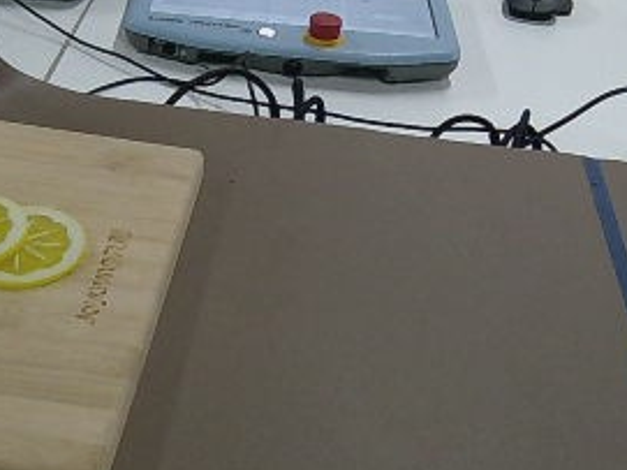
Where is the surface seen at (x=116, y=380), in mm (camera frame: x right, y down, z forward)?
(-79, 59, 434)

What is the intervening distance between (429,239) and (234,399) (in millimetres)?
164

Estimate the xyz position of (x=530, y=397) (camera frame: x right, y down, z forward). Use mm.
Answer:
(98, 73, 482)

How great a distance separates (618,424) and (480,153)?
0.225m

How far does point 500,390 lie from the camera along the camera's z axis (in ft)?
1.583

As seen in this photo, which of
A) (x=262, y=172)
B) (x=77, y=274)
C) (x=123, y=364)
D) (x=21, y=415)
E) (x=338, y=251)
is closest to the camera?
(x=21, y=415)

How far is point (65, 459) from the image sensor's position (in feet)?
1.303

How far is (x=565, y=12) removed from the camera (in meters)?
1.120

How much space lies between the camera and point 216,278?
0.523 m

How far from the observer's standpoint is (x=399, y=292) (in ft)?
1.745

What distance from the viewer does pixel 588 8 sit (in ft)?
3.777

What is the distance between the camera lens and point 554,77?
997 mm

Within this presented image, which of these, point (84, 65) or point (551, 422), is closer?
point (551, 422)

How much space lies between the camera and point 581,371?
1.638 ft

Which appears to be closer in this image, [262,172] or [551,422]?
[551,422]

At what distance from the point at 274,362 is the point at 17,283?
0.386 feet

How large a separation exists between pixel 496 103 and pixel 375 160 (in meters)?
0.338

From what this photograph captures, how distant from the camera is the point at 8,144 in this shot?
564 millimetres

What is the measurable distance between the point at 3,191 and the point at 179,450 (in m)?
0.177

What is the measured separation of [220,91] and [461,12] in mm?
335

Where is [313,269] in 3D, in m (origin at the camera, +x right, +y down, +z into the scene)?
(0.000, 0.017, 0.537)

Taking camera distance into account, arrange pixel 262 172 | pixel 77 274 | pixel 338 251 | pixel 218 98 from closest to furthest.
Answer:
pixel 77 274, pixel 338 251, pixel 262 172, pixel 218 98

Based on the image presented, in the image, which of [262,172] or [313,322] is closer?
[313,322]
